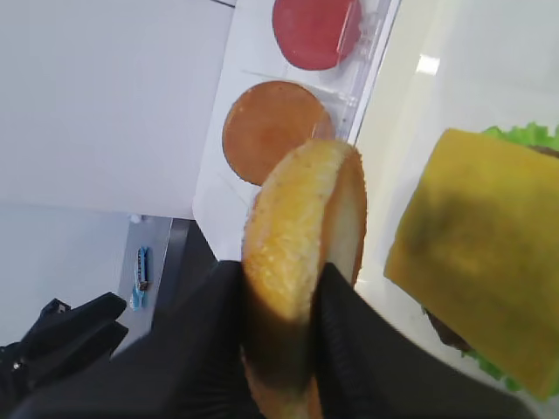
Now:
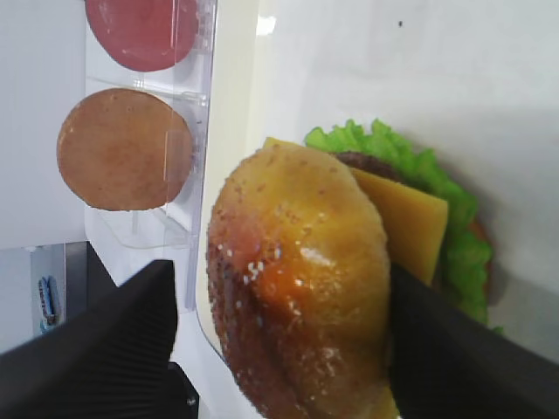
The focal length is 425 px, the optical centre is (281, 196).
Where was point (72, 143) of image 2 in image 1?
[239, 121]
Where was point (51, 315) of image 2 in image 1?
[145, 282]
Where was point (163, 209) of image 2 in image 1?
hidden
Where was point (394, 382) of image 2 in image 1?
on the gripper
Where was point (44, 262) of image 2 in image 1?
[143, 234]
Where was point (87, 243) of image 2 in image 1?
[192, 222]
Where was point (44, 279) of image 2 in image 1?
[143, 249]
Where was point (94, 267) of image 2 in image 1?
[195, 246]
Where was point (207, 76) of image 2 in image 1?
[361, 80]
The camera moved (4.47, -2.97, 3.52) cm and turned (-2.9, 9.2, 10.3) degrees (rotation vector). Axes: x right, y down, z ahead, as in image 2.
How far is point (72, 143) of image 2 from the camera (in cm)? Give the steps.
In image 1: (239, 121)
Lens distortion: small
Without the rotation = (239, 121) rotated by (2.9, -9.2, -10.3) degrees = (152, 111)
Shift in x = 152 − 72 = 80 px
Pixels from centre = 152 − 281 = -129 px
Depth = (focal length × move right − pixels from centre × move ahead) / shift = (425 × 4.47 − (-129) × 3.52) / 80 = (1899.75 − (-454.08)) / 80 = 2353.83 / 80 = 29.4 cm
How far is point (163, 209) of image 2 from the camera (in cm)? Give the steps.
In image 1: hidden, so can't triangulate
Depth ≈ 40.6 cm
